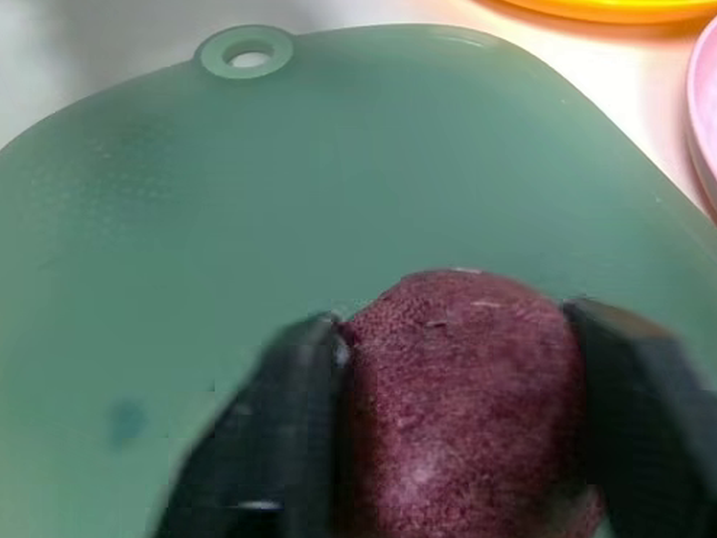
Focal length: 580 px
camera depth of the green mat at (111, 263) = 0.17 metres.
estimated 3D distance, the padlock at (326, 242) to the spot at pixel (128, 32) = Can't see any padlock.
the spot at pixel (688, 5)/the spot at pixel (443, 241) farther from lens = The spot at pixel (688, 5).
the spot at pixel (694, 163) vs the spot at pixel (112, 16) nearer camera = The spot at pixel (694, 163).
the dark red ball at (462, 437) depth value = 0.08 metres.
